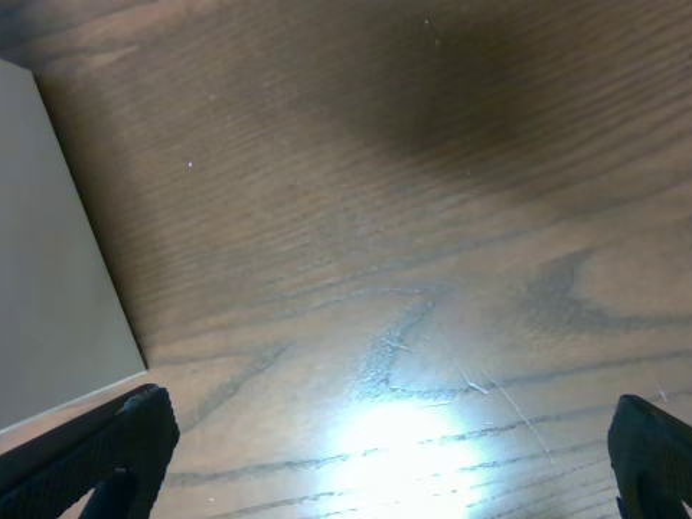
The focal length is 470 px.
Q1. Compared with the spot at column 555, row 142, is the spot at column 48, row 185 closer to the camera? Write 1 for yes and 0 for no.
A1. 0

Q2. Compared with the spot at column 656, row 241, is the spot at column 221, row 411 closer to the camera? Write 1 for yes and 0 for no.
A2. 0

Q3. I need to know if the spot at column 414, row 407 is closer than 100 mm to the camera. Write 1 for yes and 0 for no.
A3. 0

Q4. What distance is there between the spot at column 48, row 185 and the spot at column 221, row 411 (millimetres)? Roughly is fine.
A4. approx. 150 mm

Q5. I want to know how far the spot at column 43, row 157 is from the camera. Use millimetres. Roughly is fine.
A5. approx. 262 mm

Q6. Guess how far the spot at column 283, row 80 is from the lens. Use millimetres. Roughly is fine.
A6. approx. 244 mm

